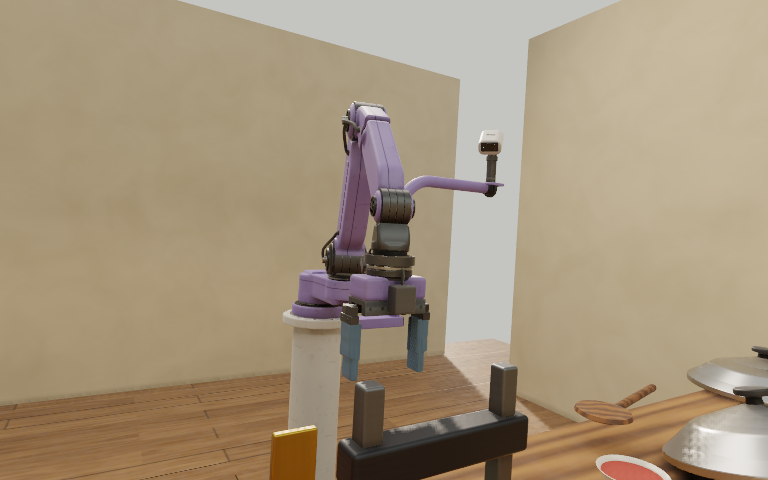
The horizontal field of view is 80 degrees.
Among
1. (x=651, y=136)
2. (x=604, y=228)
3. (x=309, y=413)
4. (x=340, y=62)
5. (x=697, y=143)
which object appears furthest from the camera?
(x=340, y=62)

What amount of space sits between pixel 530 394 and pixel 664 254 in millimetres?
1396

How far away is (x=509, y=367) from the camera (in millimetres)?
528

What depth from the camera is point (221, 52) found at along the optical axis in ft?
10.960

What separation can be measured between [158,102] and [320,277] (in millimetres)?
2768

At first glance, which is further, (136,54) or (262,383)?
(262,383)

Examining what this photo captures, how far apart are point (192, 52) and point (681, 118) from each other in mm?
3142

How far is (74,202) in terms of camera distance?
9.606 ft

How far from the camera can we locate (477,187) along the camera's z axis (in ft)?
4.362

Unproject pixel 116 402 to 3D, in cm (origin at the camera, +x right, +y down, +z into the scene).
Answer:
(-170.6, 103.6, 293.1)

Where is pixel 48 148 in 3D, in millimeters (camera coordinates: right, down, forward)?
(-2078, -567, 2847)

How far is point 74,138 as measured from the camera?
291.3cm

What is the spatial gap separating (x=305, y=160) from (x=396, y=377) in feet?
6.258

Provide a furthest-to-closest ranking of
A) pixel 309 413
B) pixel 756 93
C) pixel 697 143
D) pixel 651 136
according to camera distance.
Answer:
pixel 651 136 > pixel 697 143 > pixel 756 93 > pixel 309 413

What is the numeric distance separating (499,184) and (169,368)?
2.874 meters

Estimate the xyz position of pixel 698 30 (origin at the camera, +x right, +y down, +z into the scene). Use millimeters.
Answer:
(1694, -1128, 2475)

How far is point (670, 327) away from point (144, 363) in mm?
3321

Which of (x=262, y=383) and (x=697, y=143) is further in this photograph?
(x=262, y=383)

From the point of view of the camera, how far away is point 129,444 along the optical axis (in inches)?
94.46

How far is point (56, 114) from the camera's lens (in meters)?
2.860

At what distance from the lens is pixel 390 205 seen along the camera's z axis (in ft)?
1.966

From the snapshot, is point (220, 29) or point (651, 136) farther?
point (220, 29)

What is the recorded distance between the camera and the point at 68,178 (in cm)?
290.6
